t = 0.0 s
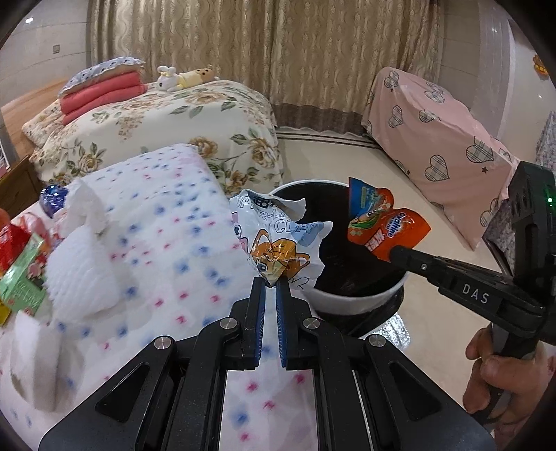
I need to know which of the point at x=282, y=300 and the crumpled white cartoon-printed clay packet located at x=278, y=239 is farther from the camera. The crumpled white cartoon-printed clay packet located at x=278, y=239
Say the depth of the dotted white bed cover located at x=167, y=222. ~206 mm
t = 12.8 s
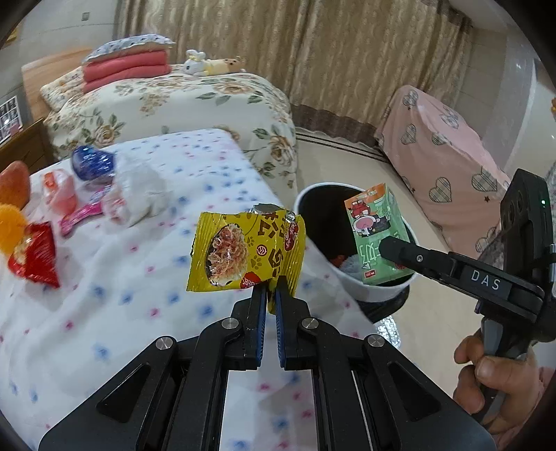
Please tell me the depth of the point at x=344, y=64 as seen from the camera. ~1394 mm
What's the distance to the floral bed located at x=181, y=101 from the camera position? ~718 mm
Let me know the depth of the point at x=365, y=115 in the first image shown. ~1700 mm
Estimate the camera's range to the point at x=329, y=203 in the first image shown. ~322 mm
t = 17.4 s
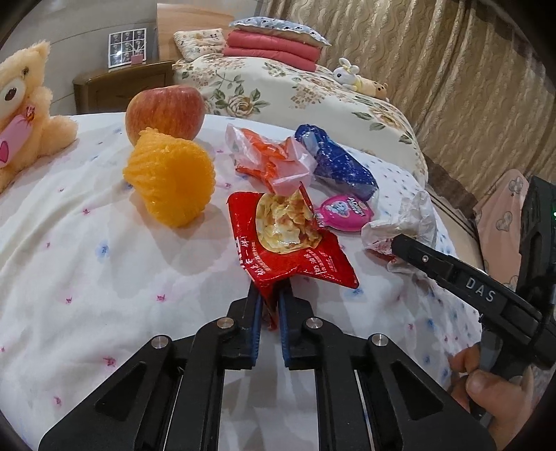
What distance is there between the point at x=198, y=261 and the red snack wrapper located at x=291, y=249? ~65 mm
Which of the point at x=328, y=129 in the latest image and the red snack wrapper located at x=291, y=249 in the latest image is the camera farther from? The point at x=328, y=129 in the latest image
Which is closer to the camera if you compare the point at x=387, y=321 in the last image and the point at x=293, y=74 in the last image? The point at x=387, y=321 in the last image
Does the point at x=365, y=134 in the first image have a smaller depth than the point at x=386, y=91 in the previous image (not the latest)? No
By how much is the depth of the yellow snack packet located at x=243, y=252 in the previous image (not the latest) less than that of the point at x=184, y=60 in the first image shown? 1238 mm
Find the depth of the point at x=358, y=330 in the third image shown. ~124 mm
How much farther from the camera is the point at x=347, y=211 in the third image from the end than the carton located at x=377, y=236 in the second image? 157 mm
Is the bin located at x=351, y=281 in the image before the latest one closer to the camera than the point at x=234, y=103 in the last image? Yes
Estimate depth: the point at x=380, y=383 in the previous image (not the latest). ~44 mm
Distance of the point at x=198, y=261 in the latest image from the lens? ~137 mm
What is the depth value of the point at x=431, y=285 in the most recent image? ~164 mm
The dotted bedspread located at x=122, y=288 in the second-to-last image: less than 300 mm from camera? Yes
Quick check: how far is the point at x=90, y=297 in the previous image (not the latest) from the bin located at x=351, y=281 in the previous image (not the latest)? ~242 mm
